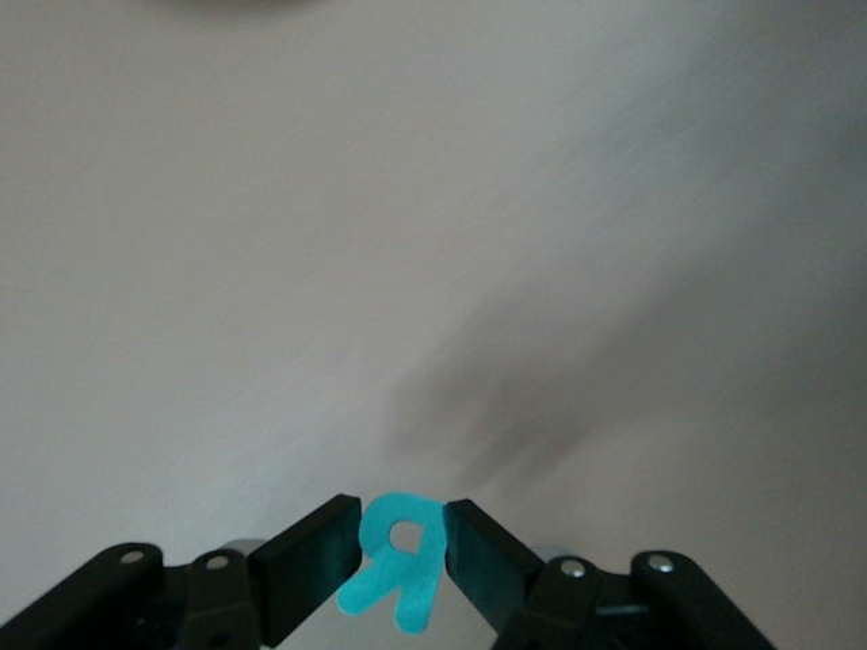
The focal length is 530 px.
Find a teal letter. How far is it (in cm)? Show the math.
Position in the image: (396, 569)
Edge pixels: (362, 548), (440, 573)
Size in the image = sqrt((440 - 362)^2 + (573 - 548)^2) = 82 px
Physical size ≈ 2.2 cm
Distance = focal length * physical size / size in the image = 530 * 2.2 / 82 = 14.2 cm
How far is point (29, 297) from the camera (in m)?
0.232
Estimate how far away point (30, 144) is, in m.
0.228
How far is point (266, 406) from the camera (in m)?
0.215
